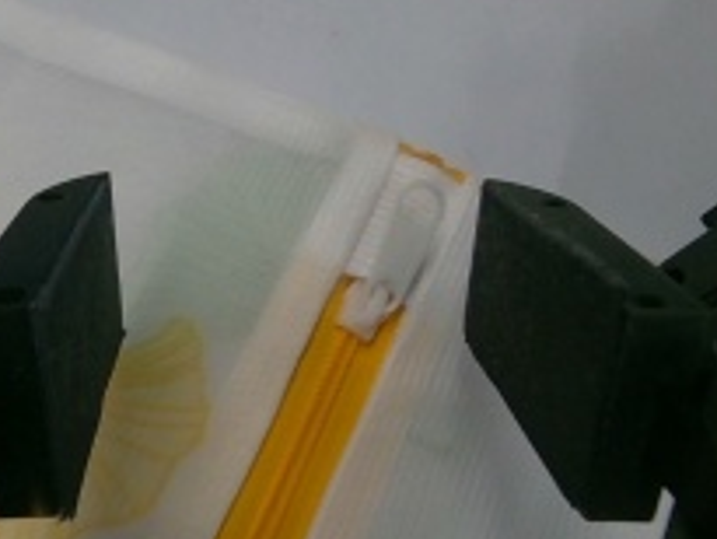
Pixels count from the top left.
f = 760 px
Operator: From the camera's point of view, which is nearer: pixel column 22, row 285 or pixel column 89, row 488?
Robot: pixel column 22, row 285
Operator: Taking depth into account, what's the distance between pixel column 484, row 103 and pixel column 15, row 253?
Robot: 0.100 m
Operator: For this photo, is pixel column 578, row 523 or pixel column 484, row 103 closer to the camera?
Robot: pixel column 578, row 523
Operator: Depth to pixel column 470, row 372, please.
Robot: 0.127 m
